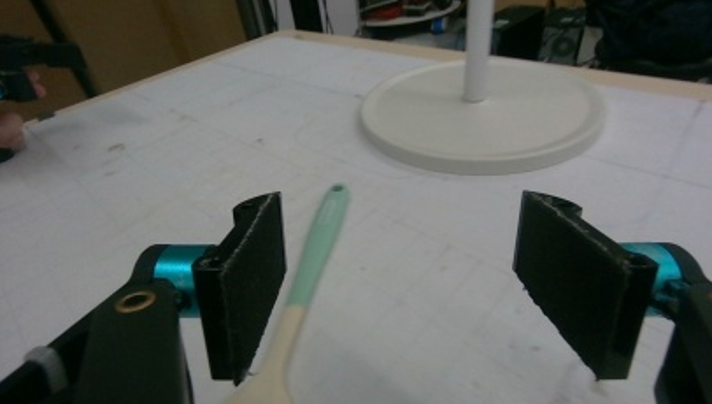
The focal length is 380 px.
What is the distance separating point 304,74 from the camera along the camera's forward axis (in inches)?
19.29

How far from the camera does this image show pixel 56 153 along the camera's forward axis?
1.300 ft

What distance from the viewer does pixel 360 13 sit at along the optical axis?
2.592 meters

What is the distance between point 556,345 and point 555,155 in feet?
0.480

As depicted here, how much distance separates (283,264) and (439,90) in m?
0.304

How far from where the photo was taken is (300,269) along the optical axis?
220 mm

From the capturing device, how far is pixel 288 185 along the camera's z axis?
0.292 metres

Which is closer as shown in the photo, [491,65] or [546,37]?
[491,65]

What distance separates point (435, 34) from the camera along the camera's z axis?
107.25 inches

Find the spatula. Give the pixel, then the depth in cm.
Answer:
(309, 264), 22.2 cm

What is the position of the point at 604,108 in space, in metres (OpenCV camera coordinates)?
(0.198, -0.075, 0.300)

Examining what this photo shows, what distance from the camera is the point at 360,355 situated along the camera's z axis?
0.173 metres

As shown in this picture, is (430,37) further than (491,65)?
Yes

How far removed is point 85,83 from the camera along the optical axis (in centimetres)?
163.9

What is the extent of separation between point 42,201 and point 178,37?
5.613ft

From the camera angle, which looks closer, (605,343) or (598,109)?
(605,343)

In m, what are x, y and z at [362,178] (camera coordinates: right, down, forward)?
(0.005, -0.018, 0.286)

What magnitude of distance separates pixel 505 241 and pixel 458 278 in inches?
1.57
